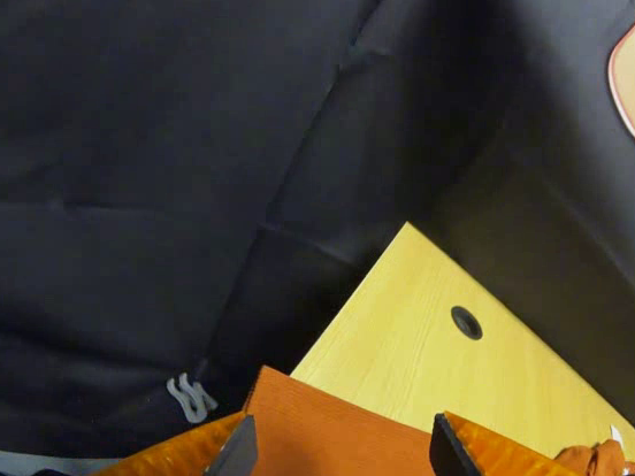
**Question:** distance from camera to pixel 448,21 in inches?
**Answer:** 14

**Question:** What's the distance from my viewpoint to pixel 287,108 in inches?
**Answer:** 16

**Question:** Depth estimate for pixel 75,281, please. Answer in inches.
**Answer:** 17

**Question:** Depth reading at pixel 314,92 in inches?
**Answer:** 16

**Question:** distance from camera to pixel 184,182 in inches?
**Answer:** 17

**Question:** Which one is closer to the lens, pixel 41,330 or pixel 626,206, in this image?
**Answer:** pixel 626,206

